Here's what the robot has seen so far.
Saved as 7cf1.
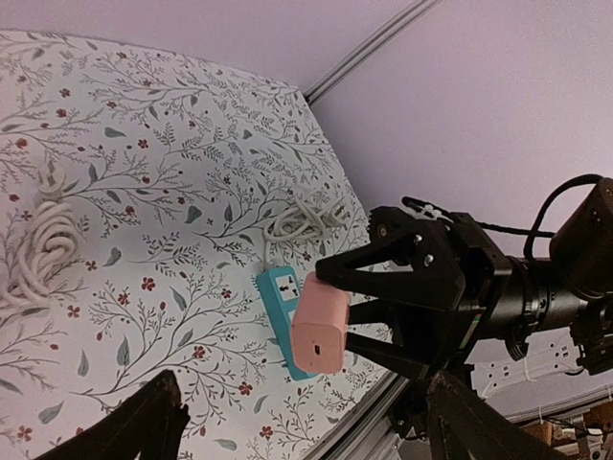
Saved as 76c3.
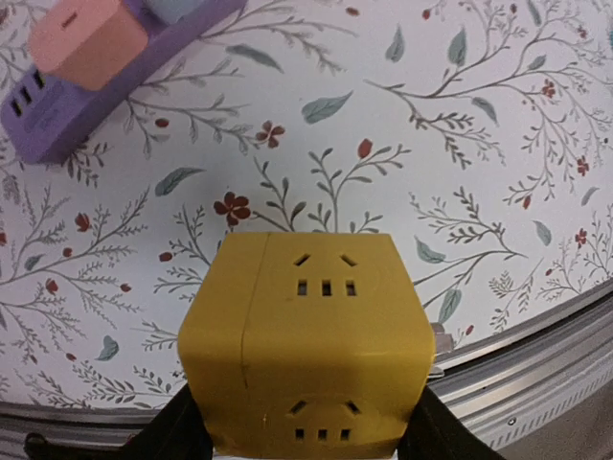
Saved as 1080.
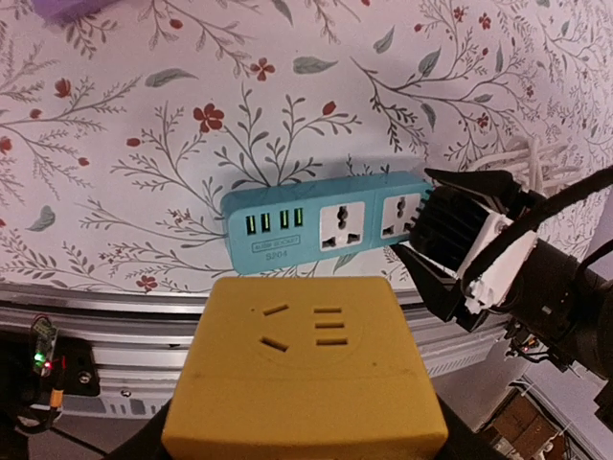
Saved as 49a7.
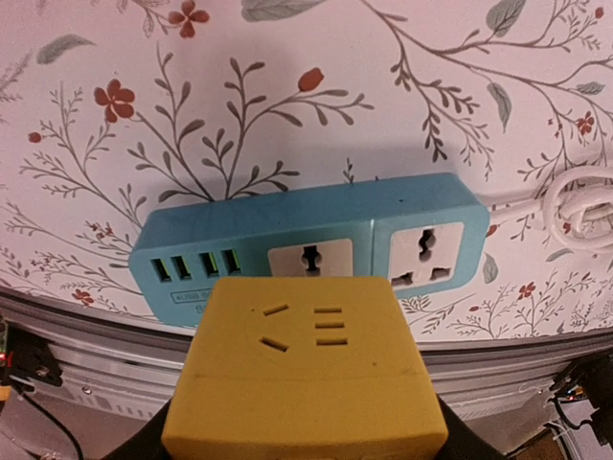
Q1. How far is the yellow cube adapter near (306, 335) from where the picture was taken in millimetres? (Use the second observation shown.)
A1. 66

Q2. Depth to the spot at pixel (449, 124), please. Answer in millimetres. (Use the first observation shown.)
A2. 674

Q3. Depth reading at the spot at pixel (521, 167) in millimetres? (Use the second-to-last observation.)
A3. 315

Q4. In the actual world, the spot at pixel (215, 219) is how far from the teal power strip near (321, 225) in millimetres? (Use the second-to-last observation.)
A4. 74

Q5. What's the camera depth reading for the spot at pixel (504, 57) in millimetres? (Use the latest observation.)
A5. 117

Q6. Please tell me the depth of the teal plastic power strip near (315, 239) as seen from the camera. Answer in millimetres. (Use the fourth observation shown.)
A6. 126

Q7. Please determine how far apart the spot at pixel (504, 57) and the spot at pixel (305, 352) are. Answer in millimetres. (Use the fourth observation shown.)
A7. 147

